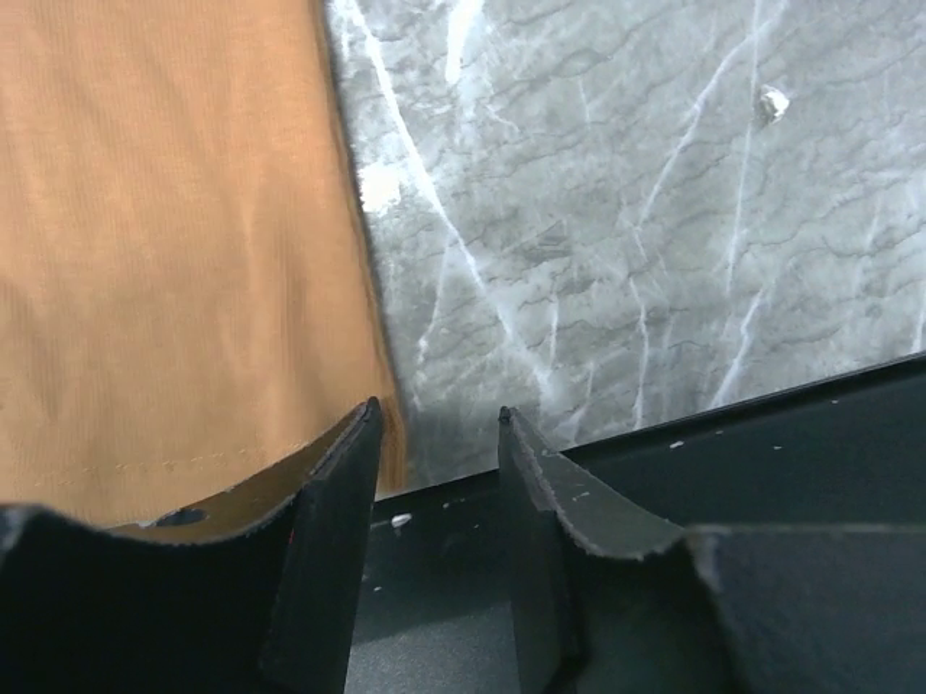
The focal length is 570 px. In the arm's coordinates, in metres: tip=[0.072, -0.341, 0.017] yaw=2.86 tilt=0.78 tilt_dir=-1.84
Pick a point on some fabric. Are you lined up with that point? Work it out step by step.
Fabric: at (191, 333)
Spot straight below the gripper: (439, 411)
Error right in the image ≈ -0.070 m
Error up in the image ≈ 0.020 m
Image right, in the arm's axes = (cos(yaw), sin(yaw)) = (cos(2.86), sin(2.86)) = (-0.961, 0.278)
Image up, in the arm's axes = (-sin(yaw), cos(yaw)) = (-0.278, -0.961)
Move = error right × image right + error up × image up = -0.070 × (-0.961, 0.278) + 0.020 × (-0.278, -0.961) = (0.062, -0.039) m
Goal = tip + move = (0.072, -0.341) + (0.062, -0.039) = (0.134, -0.380) m
Length of the move = √(0.062² + (-0.039)²) = 0.073 m
Lined up (within 0.02 m)? 0.073 ≥ 0.02, so no
